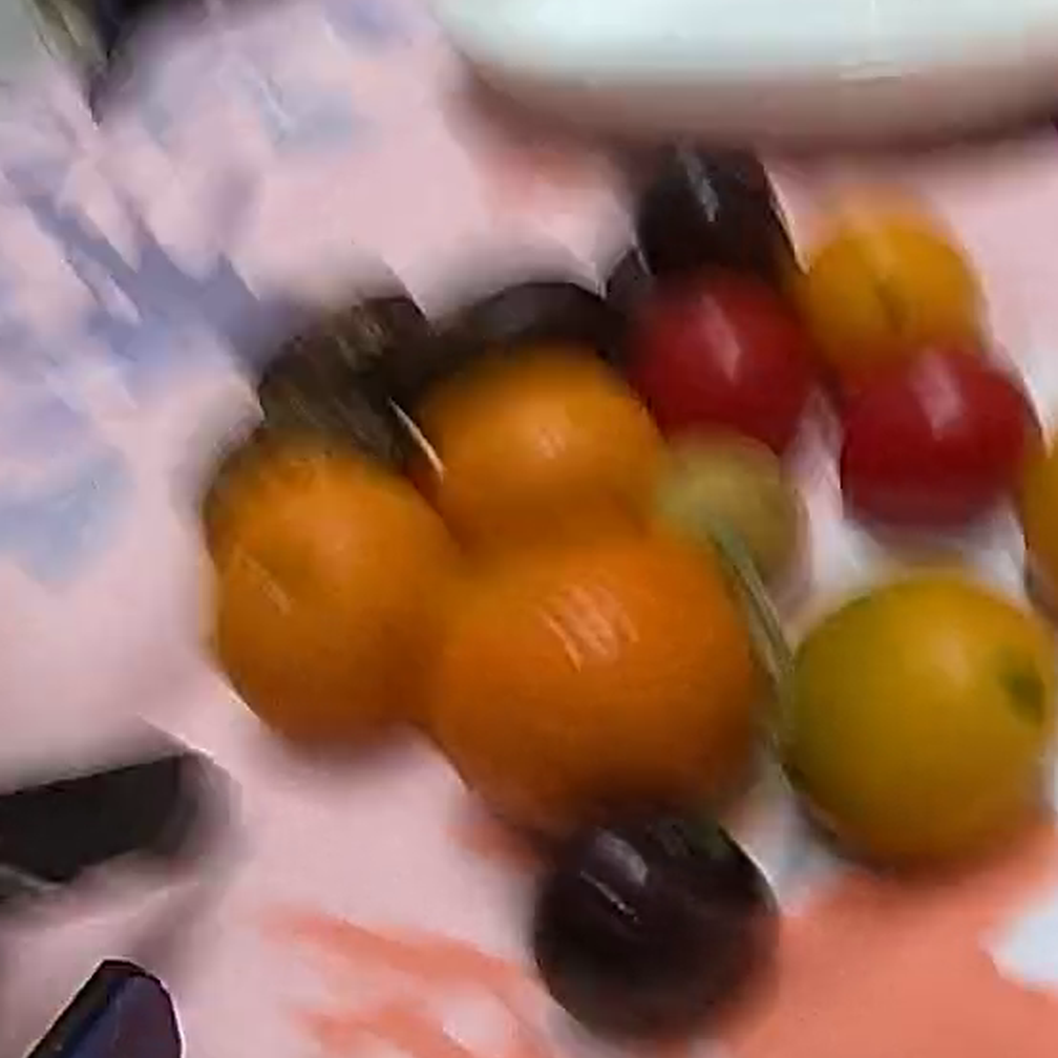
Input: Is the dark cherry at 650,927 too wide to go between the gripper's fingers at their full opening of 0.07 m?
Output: No.
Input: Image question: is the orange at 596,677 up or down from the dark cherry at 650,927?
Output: up
